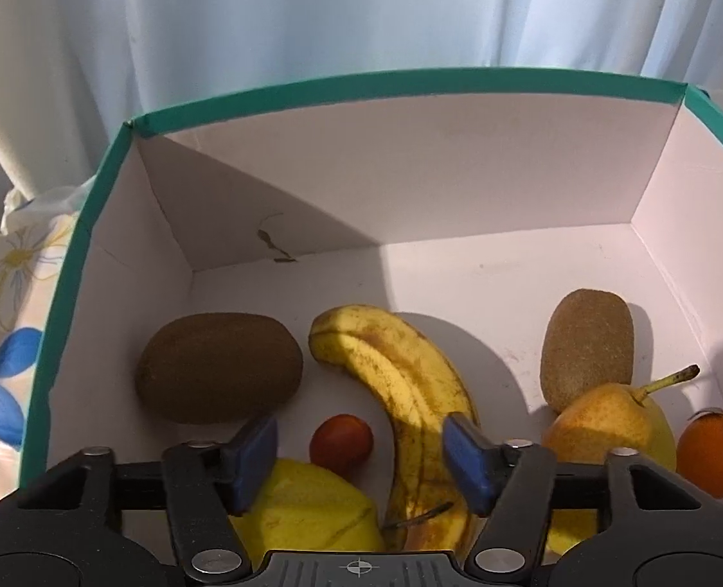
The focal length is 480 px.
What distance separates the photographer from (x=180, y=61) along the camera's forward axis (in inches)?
12.84

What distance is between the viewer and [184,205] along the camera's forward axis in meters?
0.228

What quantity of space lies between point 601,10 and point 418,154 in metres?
0.319

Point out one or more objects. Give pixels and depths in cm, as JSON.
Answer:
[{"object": "pear", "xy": [606, 428], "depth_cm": 14.5}, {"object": "yellow banana", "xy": [407, 396], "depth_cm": 18.5}, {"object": "yellow fruit", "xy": [304, 508], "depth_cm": 13.9}, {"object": "dark kiwi", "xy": [219, 367], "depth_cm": 18.3}, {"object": "small red fruit", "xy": [341, 443], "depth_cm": 17.7}]

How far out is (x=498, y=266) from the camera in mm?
262

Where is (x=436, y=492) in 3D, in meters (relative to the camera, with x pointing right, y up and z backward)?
(0.027, -0.071, -0.160)

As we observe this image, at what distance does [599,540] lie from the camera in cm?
6.1

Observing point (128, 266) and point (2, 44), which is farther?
point (2, 44)

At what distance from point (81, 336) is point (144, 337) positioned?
5.2 centimetres

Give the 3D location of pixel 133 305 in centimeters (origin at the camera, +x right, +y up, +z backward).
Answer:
(-9.3, -0.4, -18.1)

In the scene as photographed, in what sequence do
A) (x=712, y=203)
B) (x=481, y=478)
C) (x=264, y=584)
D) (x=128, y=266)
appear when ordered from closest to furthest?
1. (x=264, y=584)
2. (x=481, y=478)
3. (x=128, y=266)
4. (x=712, y=203)

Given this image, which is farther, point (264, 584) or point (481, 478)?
point (481, 478)

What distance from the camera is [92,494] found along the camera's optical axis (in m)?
0.073

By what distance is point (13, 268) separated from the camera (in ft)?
0.925

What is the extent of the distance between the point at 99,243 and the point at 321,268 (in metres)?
0.131

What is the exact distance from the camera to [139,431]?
6.54 inches

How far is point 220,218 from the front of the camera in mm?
240

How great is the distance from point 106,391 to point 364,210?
158 millimetres
